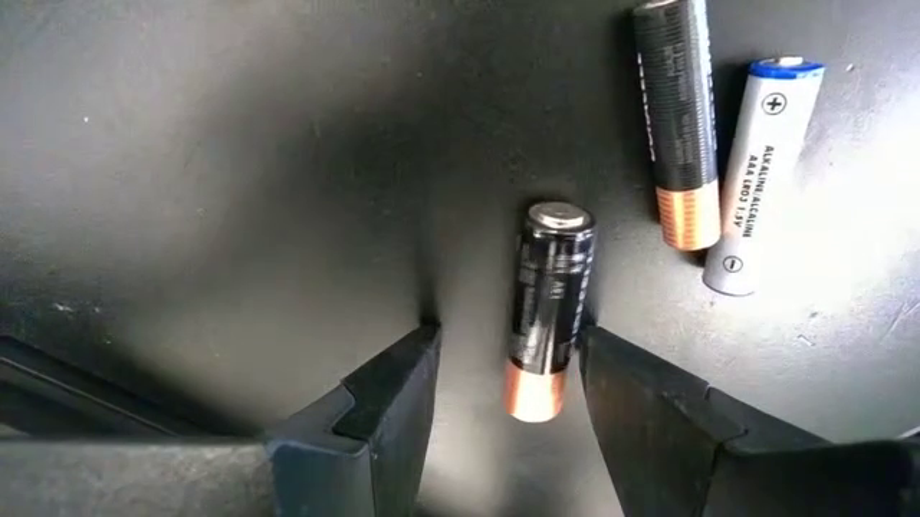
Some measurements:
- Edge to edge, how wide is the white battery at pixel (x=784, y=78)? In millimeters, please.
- About 11 mm
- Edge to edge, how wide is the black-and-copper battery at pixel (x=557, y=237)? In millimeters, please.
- About 14 mm
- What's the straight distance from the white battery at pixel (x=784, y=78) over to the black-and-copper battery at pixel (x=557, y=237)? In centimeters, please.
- About 4.4 cm
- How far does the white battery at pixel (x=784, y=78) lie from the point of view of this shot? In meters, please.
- About 0.074 m
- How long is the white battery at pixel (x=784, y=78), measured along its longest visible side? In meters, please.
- About 0.045 m
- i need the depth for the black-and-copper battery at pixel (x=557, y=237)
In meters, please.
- About 0.086 m
